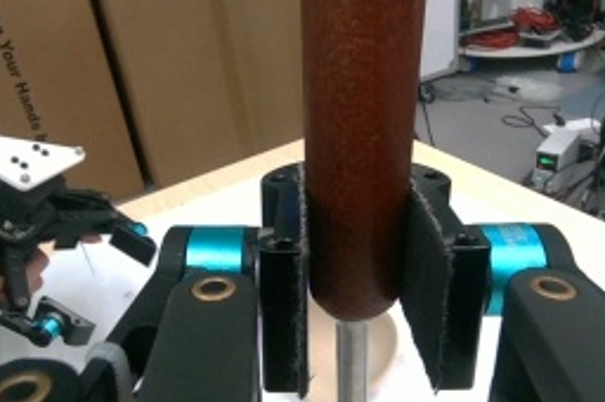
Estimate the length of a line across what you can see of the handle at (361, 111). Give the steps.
Actual size: about 1.8 cm
Endpoints: (306, 111), (414, 111)
Apparent size = 414 - 306 = 108 px
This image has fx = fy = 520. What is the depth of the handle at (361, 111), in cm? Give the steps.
Depth = focal length * actual size / apparent size = 520 * 1.8 / 108 = 8.7 cm
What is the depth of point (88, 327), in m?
0.337
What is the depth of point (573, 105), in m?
2.349
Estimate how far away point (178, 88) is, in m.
1.936
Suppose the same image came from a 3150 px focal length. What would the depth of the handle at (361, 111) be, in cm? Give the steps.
Depth = focal length * actual size / apparent size = 3150 * 1.8 / 108 = 52.5 cm
